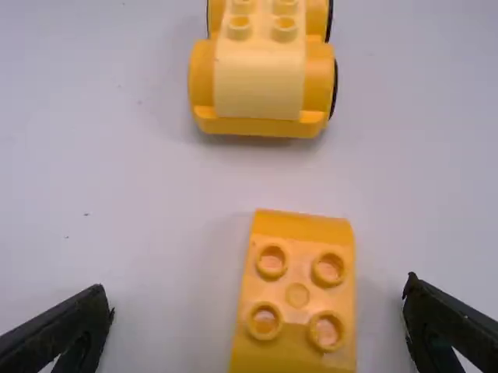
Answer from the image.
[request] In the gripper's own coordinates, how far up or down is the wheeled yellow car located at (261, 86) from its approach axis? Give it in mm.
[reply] Shift 58 mm up.
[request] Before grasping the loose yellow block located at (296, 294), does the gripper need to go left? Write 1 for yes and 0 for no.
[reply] 0
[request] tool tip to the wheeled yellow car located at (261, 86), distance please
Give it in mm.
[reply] Something like 72 mm.
